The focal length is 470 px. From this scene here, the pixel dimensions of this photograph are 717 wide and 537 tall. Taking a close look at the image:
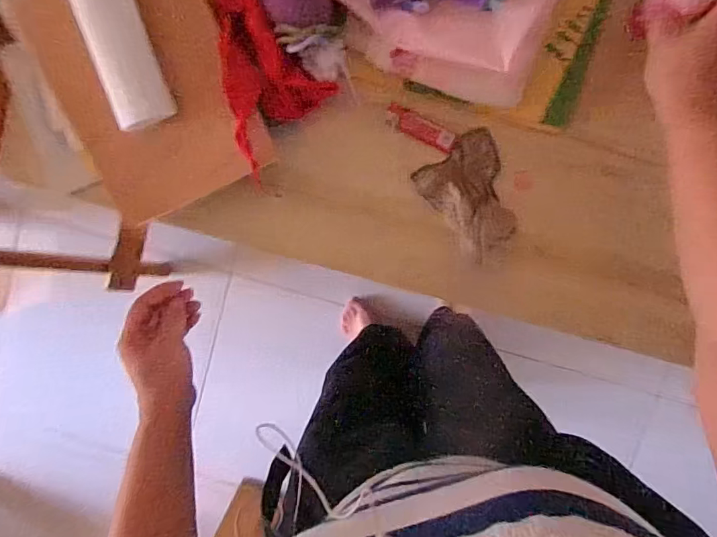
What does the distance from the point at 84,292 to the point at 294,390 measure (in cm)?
83.5

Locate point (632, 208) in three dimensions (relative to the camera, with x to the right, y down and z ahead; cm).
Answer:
(30.2, -6.6, 51.4)

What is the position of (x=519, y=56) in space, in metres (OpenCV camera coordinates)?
(0.154, -0.203, 0.446)

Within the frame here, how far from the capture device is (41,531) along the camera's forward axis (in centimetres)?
160.2

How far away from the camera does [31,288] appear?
4.699 feet

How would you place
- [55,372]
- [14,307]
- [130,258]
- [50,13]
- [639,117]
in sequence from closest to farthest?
[50,13]
[639,117]
[130,258]
[14,307]
[55,372]

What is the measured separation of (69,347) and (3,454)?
36.6 cm

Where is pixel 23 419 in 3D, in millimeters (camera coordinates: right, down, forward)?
(-1080, 486, 1505)

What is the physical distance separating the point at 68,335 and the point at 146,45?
1.472 metres

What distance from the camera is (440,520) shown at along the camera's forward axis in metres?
0.288

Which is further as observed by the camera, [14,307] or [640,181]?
[14,307]

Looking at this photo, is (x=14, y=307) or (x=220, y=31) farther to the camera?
(x=14, y=307)

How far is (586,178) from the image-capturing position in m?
0.523

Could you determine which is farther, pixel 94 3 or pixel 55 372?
pixel 55 372

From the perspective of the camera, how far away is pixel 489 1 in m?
0.423

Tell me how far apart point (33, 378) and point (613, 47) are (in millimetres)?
1774

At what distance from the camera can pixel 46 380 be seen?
155.5cm

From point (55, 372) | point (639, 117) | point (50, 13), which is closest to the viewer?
point (50, 13)

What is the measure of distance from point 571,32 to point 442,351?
523mm

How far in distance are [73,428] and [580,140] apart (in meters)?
1.858

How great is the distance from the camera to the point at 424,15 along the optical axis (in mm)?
442

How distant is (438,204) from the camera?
0.515 metres

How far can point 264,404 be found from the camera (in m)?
1.337
